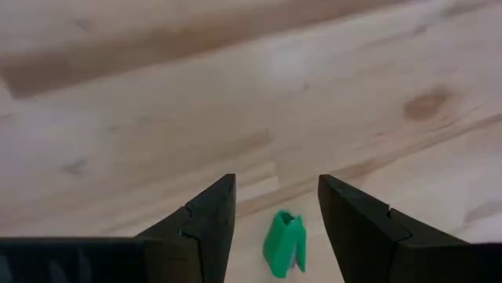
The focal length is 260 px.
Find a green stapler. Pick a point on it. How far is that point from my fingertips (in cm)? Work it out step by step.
Where the fingertips would meet: pixel (276, 188), depth ~ 11.0 cm
Green stapler: pixel (283, 244), depth ~ 15.7 cm
Ahead = object depth - fingertip depth = 15.7 - 11.0 = 4.7 cm
Right of the fingertips ~ 0.9 cm
Down from the fingertips ~ 4.3 cm
Total distance = sqrt(ahead**2 + right**2 + down**2) = sqrt(4.7**2 + 0.9**2 + 4.3**2) = 6.4 cm
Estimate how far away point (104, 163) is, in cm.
13.4
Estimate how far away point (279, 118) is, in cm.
14.9
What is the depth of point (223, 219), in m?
0.082
